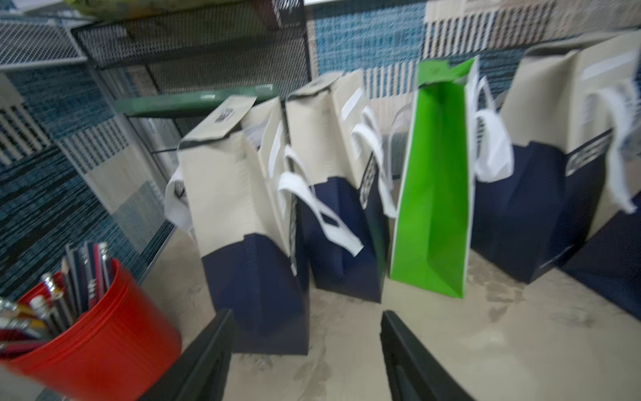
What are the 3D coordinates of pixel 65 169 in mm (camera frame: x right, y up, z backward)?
(-402, 39, -368)

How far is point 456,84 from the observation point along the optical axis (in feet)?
0.63

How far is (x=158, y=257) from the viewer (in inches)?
18.81

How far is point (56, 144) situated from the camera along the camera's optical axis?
1.178 feet

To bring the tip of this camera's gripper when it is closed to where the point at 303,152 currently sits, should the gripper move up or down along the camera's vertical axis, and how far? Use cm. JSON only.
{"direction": "up", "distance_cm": 8.9}

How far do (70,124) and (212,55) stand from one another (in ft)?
0.88

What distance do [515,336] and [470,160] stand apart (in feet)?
0.75

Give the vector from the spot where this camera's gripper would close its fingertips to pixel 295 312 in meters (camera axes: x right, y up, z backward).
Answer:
(-0.015, -0.063, -0.136)

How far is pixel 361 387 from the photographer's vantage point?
0.26 meters

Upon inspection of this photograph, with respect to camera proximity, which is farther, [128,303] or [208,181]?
[128,303]

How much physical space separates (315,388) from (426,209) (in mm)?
240

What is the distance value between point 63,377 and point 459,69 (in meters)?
0.47

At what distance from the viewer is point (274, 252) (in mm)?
201

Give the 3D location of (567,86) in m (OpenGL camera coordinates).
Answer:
(0.257, 0.101, -0.223)

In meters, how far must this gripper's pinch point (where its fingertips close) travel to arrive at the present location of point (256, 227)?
0.11

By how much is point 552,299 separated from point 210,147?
454 mm

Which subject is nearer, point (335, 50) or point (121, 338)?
point (121, 338)

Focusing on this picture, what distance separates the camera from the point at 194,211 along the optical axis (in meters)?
0.18

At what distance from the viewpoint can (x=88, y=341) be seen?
0.21m

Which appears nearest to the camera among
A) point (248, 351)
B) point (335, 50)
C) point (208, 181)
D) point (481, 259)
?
point (208, 181)

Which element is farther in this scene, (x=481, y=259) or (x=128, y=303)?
(x=481, y=259)

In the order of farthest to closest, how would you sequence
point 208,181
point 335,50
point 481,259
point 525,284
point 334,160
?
point 335,50, point 481,259, point 525,284, point 334,160, point 208,181

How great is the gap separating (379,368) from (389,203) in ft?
0.61

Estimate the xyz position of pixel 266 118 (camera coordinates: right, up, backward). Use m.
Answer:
(-0.036, 0.060, -0.188)

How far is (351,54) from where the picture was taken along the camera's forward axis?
0.46m

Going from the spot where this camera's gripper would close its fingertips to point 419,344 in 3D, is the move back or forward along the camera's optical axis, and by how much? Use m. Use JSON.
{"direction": "back", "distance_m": 0.021}

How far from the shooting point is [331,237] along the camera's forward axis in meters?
0.24
